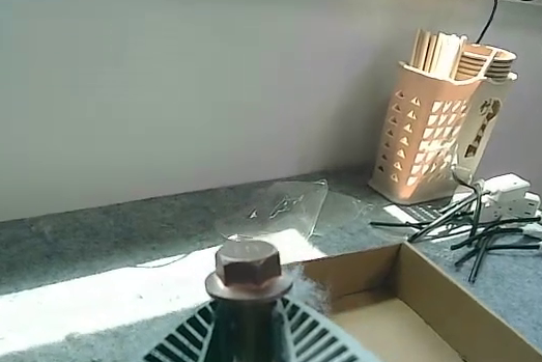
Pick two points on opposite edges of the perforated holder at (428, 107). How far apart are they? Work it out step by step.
Physical size: about 15.3 cm
Edges: (408, 203), (438, 78)
Size in the image = sqrt((438 - 408)^2 + (203 - 78)^2) = 129 px
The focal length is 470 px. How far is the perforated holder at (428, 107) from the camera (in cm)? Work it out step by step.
Distance = focal length * physical size / size in the image = 470 * 15.3 / 129 = 55.7 cm
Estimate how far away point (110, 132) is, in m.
0.46
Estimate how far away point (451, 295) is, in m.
0.37
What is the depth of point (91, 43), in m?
0.41
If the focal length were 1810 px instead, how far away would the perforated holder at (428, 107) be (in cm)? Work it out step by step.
Distance = focal length * physical size / size in the image = 1810 * 15.3 / 129 = 214.7 cm
